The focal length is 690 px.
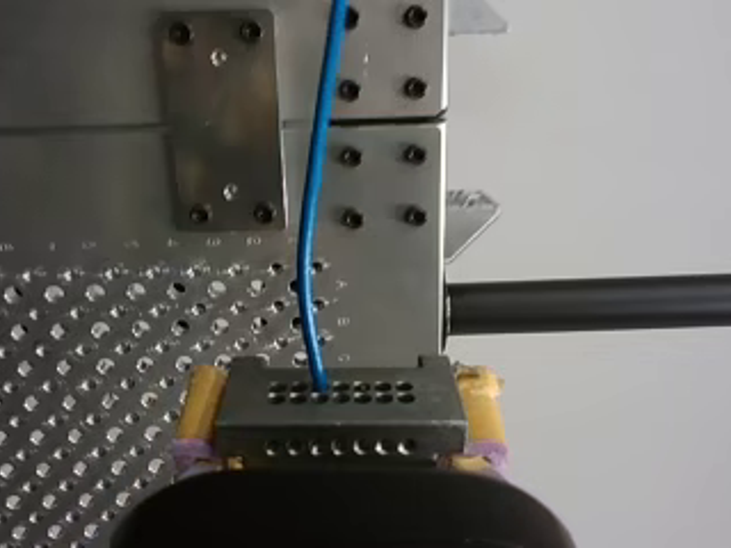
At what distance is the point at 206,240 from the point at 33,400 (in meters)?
0.126

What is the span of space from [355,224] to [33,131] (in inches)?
5.95

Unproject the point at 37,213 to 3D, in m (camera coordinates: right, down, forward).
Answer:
(-0.152, -0.028, 0.315)

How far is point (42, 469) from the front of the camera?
0.355 m

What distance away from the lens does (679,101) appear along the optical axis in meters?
0.365

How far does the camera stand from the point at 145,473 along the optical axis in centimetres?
35.5

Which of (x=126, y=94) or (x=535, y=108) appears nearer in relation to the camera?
(x=126, y=94)

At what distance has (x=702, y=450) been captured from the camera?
0.407m

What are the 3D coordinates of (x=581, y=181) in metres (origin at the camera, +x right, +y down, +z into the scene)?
(0.114, -0.049, 0.371)

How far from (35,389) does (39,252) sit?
72mm

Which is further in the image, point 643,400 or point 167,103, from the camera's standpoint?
point 643,400

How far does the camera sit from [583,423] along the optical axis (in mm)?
399

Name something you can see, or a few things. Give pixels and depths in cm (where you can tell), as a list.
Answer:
- grey connector block (339,423)
- black bar (636,300): 37.6 cm
- blue cable (309,229)

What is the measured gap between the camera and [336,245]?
327 mm

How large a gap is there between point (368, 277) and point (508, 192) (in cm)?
9.4

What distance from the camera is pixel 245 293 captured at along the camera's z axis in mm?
332

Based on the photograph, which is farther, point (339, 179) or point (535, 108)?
point (535, 108)

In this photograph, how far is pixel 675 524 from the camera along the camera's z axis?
42.2cm
